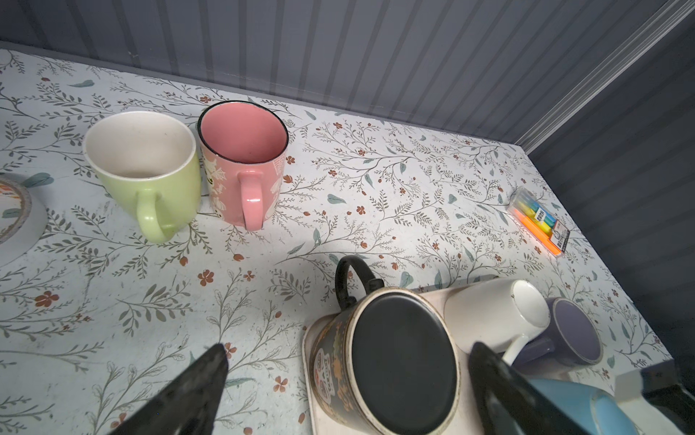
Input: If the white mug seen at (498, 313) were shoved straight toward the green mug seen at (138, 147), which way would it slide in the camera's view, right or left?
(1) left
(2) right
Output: 1
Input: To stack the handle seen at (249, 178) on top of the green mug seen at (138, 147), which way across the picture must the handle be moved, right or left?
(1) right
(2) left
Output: 2
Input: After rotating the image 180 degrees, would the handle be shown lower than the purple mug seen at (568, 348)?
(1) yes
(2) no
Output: 1
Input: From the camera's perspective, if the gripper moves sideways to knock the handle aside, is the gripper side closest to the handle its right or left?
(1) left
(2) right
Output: 1
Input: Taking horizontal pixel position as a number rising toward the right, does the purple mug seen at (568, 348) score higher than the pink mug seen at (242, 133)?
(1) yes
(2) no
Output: 1
